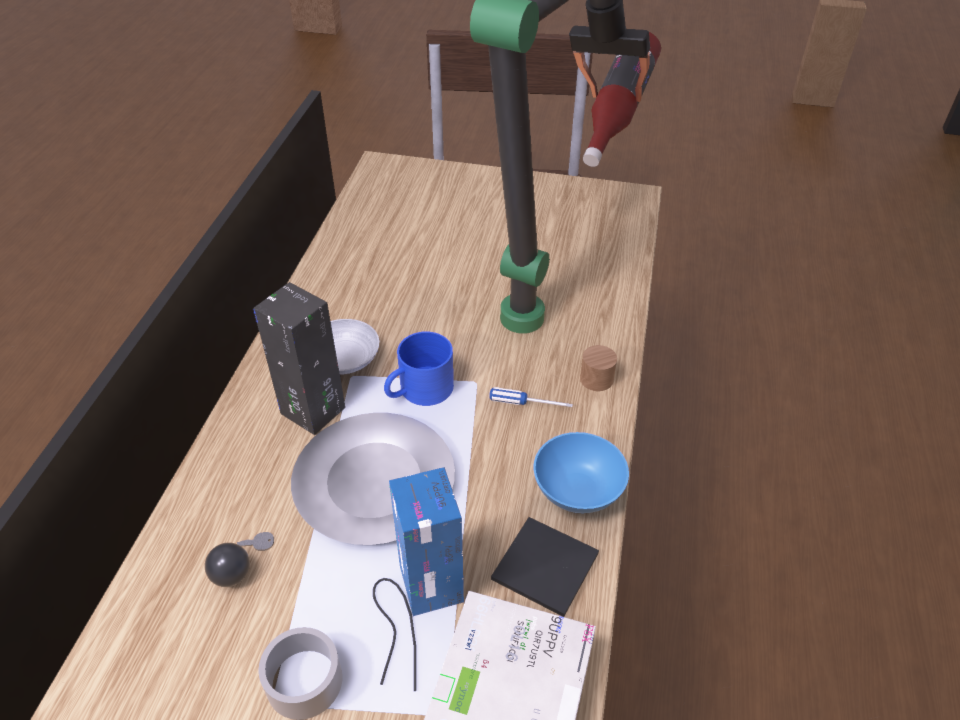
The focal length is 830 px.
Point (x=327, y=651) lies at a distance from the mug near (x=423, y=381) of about 0.43 metres.
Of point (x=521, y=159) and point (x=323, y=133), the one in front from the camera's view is point (x=521, y=159).
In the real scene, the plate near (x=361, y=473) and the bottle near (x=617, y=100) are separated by 0.81 metres, point to point.
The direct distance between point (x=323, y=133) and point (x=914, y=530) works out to 1.71 metres.
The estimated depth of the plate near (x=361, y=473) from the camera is 1.21 metres.
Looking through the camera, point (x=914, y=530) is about 2.05 metres away.
